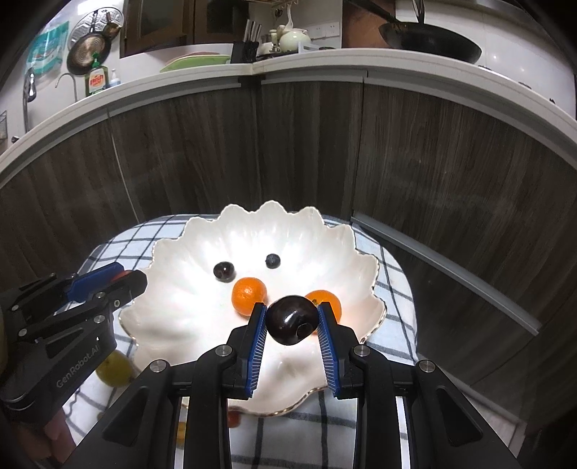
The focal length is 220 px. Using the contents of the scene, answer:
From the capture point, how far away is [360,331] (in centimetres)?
18.5

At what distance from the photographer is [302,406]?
173 mm

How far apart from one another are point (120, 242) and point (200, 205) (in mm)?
322

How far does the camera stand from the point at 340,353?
7.7cm

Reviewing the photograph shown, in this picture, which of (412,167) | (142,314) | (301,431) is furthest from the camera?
(412,167)

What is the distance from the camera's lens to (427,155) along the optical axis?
0.331 m

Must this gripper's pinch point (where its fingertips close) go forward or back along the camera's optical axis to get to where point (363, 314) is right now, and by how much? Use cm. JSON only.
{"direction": "forward", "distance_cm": 7.2}

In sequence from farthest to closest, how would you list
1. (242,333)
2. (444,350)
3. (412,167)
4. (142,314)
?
(444,350) → (412,167) → (142,314) → (242,333)

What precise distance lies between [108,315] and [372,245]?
356mm

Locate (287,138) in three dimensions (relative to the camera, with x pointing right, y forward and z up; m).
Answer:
(-0.010, 0.576, 0.312)

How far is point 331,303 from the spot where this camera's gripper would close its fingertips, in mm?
97

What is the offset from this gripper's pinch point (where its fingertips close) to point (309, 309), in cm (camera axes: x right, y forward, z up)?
(0.8, -2.0, 0.6)

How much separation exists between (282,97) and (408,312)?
23.17 inches

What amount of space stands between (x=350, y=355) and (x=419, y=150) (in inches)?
16.09

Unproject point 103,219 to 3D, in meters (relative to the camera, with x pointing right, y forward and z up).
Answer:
(-0.507, 0.437, 0.078)

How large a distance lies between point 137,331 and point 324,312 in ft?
0.642

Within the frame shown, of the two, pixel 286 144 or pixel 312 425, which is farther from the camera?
pixel 286 144

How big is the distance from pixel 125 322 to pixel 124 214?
45.9cm

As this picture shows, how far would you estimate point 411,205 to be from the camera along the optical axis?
1.338 feet

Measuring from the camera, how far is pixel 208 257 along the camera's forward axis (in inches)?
12.20

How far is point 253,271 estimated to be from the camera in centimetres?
30.8

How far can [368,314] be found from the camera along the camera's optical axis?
0.193 m

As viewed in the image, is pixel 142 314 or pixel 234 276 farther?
pixel 234 276

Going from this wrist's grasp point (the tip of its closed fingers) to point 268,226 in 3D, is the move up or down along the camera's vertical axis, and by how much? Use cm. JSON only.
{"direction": "up", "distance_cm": 6.9}

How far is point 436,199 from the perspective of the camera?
35.8 centimetres

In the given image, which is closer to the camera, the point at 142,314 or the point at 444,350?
the point at 142,314

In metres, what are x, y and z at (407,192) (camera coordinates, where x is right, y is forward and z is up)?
(0.238, 0.401, 0.115)
